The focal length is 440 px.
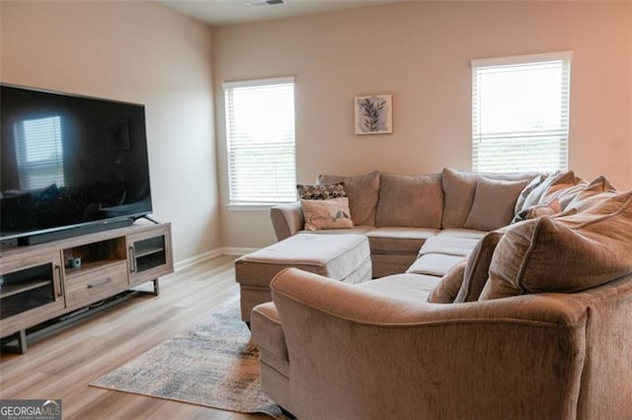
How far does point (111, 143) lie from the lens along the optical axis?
3.43m

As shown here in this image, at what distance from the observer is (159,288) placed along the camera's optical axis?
3.96 metres

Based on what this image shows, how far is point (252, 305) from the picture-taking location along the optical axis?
2.75 metres

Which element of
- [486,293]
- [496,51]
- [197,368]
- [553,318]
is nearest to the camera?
[553,318]

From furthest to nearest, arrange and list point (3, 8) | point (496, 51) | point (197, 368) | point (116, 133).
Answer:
point (496, 51), point (116, 133), point (3, 8), point (197, 368)

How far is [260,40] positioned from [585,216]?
178 inches

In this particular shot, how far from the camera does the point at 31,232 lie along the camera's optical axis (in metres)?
2.76

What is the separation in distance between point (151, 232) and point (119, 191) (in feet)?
1.32

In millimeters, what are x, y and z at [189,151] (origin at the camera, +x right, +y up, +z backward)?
(-1388, 643, -4840)

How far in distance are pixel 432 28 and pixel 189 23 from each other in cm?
258

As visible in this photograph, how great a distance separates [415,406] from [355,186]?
11.2ft

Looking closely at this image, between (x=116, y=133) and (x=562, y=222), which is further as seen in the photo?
(x=116, y=133)

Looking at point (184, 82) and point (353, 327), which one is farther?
point (184, 82)

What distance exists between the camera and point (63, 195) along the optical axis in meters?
3.00

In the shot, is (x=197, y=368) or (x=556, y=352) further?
(x=197, y=368)

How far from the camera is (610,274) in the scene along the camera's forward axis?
3.38ft

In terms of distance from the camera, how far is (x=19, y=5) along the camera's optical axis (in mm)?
2994

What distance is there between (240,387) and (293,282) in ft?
3.47

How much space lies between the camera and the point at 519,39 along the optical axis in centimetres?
417

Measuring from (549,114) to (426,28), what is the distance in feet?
4.82

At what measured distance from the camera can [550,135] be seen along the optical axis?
4207 mm

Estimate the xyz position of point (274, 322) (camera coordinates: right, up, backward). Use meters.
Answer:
(-0.16, -0.44, -1.70)

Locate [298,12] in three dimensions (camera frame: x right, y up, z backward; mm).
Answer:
(-185, 2123, -4746)
